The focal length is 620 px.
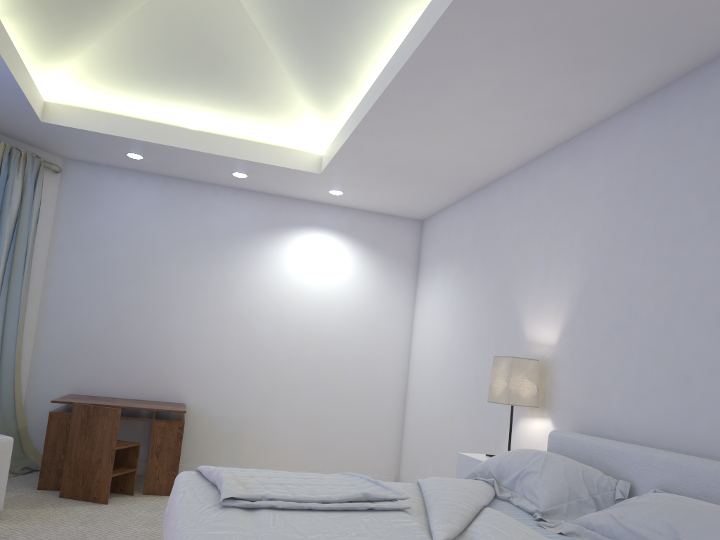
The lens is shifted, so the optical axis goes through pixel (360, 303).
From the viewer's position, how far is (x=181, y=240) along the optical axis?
533 centimetres

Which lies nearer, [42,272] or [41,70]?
[41,70]

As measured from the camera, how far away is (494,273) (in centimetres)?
439

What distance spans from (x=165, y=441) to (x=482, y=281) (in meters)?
2.56

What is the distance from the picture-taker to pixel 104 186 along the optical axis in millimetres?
5191

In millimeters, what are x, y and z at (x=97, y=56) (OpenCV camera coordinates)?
(-1781, -1674, 4223)

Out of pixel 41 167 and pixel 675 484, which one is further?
pixel 41 167

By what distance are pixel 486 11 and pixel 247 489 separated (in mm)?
2076

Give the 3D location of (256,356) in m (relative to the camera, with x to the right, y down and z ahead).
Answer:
(-0.90, 0.46, 5.42)

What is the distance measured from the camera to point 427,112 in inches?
139

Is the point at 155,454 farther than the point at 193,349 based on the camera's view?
No

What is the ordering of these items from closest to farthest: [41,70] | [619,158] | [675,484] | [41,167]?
[675,484]
[619,158]
[41,70]
[41,167]

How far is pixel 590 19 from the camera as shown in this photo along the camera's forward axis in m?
2.50

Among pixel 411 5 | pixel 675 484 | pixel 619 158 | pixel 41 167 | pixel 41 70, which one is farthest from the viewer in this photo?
pixel 41 167

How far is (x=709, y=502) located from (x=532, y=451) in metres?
0.84

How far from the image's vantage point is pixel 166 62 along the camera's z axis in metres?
4.29

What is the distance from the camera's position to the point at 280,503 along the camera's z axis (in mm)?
2069

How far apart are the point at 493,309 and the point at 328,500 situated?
250 cm

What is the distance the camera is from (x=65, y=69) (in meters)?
4.29

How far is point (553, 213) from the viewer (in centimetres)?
376

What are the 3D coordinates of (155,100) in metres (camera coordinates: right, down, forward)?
(-1.49, -1.47, 4.52)

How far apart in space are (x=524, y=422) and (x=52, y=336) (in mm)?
3697

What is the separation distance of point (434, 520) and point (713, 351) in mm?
1360
